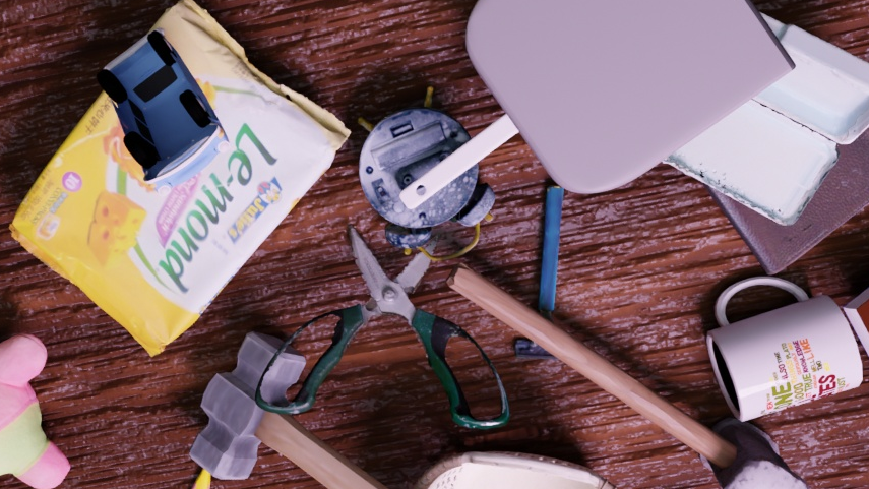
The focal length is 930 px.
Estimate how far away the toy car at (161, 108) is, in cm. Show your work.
Endpoints: (122, 53), (197, 172)
Real size ≈ 9.1 cm
Apparent size = √((197 − 122)² + (172 − 53)²) = 141 px
Depth = focal length × real size / apparent size = 930 × 9.1 / 141 = 60.0 cm
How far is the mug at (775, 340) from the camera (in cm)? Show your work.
Endpoints: (712, 368), (851, 326)
Real size ≈ 11.3 cm
Apparent size = √((851 − 712)² + (368 − 326)²) = 145 px
Depth = focal length × real size / apparent size = 930 × 11.3 / 145 = 72.5 cm
